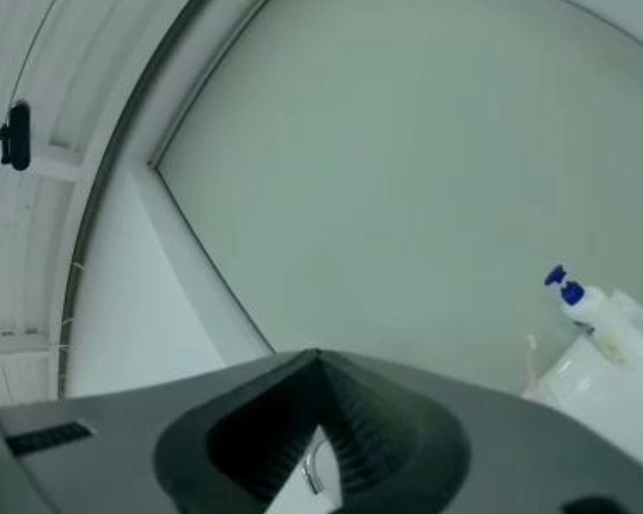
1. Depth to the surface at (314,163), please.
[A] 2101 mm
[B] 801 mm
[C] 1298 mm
B
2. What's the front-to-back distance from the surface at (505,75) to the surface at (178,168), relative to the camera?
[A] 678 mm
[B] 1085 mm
A
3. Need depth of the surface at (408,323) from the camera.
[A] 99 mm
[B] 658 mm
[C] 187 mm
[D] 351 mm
B
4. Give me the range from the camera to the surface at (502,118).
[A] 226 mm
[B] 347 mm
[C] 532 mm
C
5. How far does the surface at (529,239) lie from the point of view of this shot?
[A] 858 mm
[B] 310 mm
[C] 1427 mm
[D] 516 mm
D
